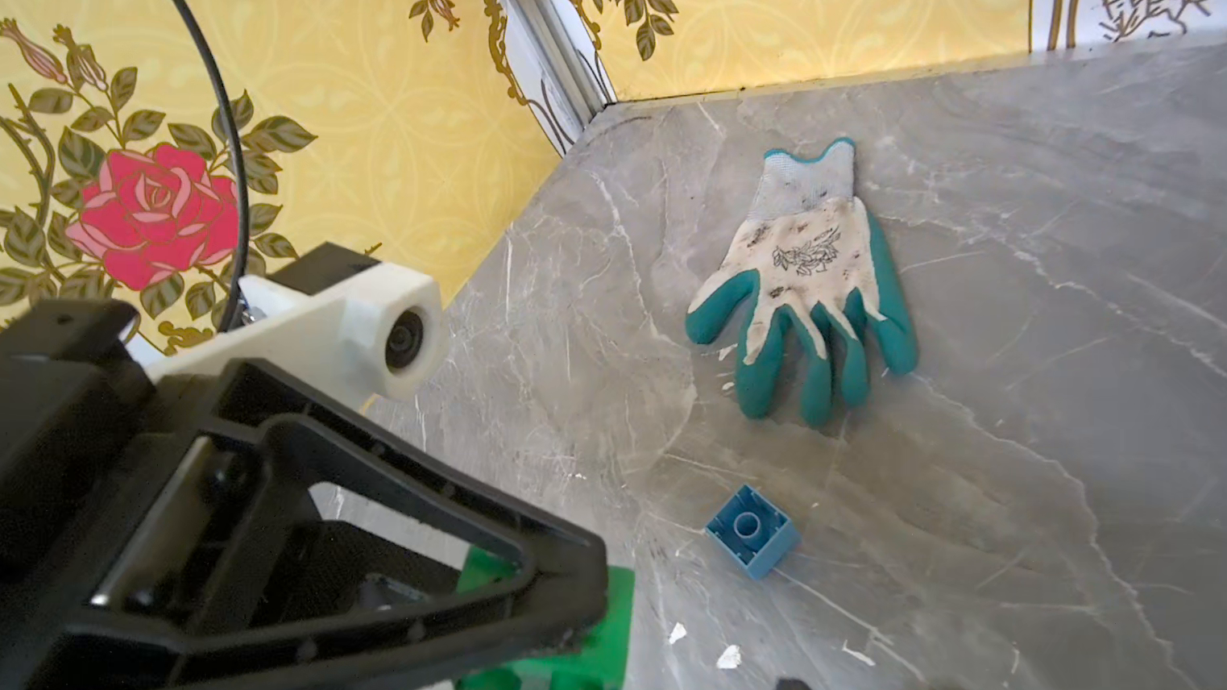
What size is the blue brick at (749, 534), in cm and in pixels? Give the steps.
True size ≈ 3.2 cm
Edge pixels: (729, 554), (777, 508)
Size in pixels = √((777 − 729)² + (554 − 508)²) = 66 px
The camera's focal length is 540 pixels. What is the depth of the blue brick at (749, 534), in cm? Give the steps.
Depth = focal length × true size / size in pixels = 540 × 3.2 / 66 = 26.2 cm
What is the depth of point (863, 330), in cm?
30.8
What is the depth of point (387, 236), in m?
0.60
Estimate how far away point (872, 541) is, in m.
0.26
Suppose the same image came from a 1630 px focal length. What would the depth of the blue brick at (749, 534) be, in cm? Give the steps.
Depth = focal length × true size / size in pixels = 1630 × 3.2 / 66 = 79.0 cm
